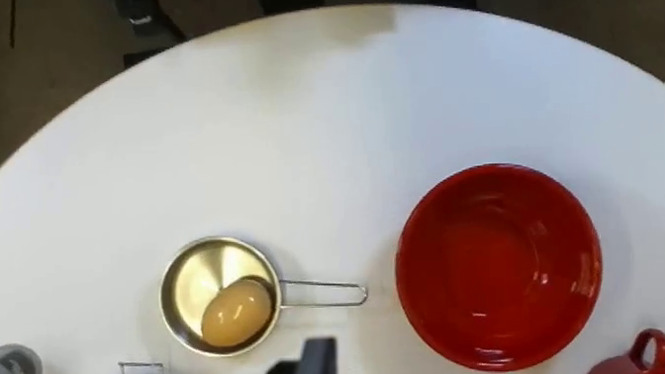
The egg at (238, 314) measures 7 cm across.
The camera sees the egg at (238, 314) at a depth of 61 cm.
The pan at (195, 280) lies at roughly 61 cm from the camera.
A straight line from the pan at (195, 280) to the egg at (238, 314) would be 5 cm long.
